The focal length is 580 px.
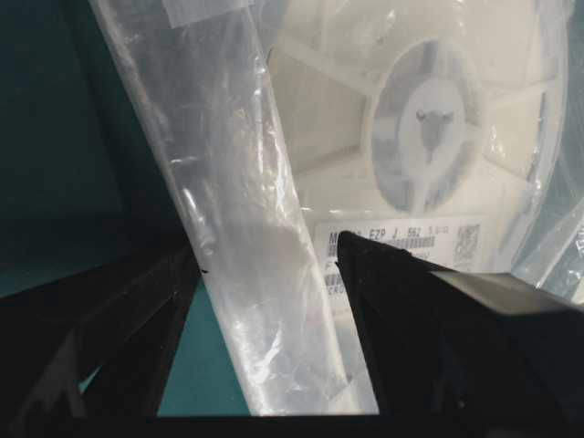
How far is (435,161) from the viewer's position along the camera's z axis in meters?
0.200

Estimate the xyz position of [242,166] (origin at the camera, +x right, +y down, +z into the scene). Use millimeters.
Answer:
(-11, -14, 165)

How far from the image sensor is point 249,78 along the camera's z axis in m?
0.162

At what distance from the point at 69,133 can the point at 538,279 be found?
22.4 cm

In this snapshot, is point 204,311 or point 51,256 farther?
point 204,311

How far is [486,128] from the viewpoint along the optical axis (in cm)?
21.6

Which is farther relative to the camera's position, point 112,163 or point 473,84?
point 473,84

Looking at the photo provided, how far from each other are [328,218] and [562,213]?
5.71 inches

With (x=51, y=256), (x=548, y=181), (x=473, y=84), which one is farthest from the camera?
(x=548, y=181)

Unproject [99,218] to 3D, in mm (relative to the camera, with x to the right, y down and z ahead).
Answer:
(-40, 1, 129)

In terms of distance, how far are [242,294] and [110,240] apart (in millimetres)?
53

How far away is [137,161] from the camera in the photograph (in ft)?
0.447

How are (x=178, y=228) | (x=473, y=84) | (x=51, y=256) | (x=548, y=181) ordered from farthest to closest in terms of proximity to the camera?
(x=548, y=181)
(x=473, y=84)
(x=178, y=228)
(x=51, y=256)

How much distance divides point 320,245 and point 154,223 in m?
0.054

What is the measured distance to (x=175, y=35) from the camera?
15.3 cm

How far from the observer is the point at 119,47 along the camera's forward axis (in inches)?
5.71

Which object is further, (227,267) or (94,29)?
(227,267)

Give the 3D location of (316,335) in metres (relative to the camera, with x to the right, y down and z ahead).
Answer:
(0.011, 0.038, 0.186)

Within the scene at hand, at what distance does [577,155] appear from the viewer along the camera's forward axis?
266 millimetres

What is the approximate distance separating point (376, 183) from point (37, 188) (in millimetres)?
103

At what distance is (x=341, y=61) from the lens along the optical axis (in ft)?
0.535

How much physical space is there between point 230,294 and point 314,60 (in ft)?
0.233

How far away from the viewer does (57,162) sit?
121mm
